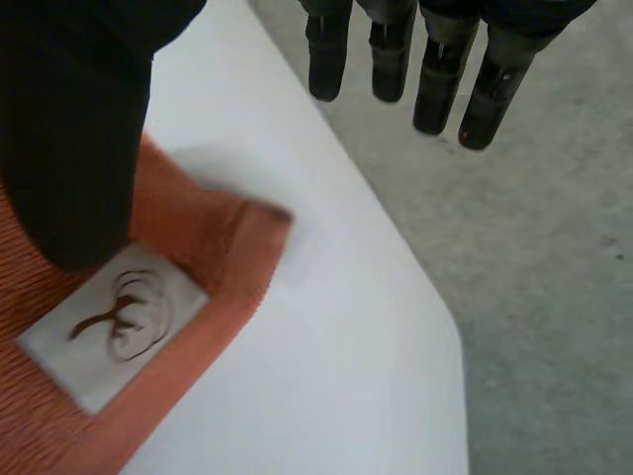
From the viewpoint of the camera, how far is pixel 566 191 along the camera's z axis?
17.90 inches

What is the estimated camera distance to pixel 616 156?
0.428m

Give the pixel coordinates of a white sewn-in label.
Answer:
(114,323)

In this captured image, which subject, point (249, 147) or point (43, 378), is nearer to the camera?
point (43, 378)

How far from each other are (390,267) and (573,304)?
265mm

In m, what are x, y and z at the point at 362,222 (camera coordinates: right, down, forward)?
(0.054, -0.013, 0.423)

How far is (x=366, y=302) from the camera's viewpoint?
0.326 meters

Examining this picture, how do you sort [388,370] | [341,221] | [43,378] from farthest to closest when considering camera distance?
1. [341,221]
2. [388,370]
3. [43,378]

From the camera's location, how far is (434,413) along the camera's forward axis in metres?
0.336

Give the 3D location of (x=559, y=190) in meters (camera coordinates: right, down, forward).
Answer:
(0.291, -0.052, 0.456)

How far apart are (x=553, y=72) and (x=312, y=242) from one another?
341 millimetres

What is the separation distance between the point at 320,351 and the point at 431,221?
33.0 cm

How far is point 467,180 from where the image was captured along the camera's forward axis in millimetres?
484

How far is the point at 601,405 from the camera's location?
0.527 m

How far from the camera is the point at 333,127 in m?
0.512

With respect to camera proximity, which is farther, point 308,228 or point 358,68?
point 358,68

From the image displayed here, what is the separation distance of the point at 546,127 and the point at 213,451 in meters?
0.467

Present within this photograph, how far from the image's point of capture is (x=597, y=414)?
0.533 m
